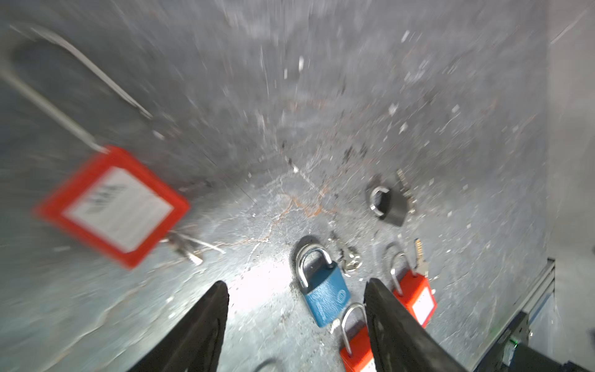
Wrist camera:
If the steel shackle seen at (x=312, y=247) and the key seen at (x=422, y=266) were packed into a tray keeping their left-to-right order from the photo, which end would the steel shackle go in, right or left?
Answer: left
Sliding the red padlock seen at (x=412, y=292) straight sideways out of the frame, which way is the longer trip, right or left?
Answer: left
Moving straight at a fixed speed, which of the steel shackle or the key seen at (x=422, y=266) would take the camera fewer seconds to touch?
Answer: the steel shackle
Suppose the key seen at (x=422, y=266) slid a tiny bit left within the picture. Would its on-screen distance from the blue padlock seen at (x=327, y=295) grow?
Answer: no
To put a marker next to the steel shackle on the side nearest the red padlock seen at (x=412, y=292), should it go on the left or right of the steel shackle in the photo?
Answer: right
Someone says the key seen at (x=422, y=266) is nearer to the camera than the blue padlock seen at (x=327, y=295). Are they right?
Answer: no
